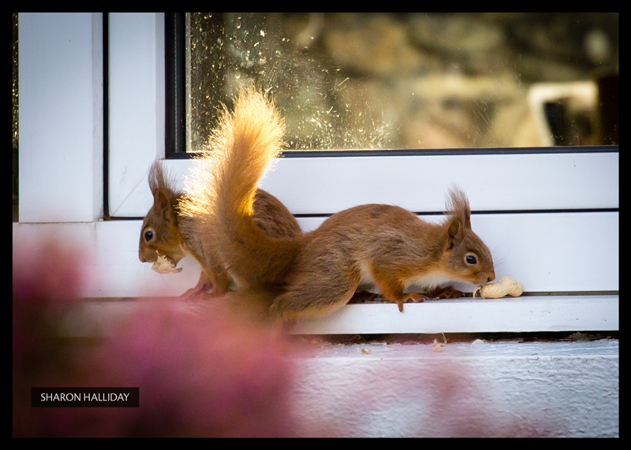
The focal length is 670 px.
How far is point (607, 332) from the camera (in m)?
0.621
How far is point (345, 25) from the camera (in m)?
0.711
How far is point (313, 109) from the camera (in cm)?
69.4
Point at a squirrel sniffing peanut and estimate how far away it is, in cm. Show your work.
Pixel: (330, 245)
Opposite edges: (192, 184), (483, 283)
Size in pixels = sqrt((483 - 192)^2 + (283 - 184)^2) = 307 px
Actual size ≈ 27.0 cm
Depth = focal length * actual size / size in pixels = 670 * 27.0 / 307 = 58.9 cm
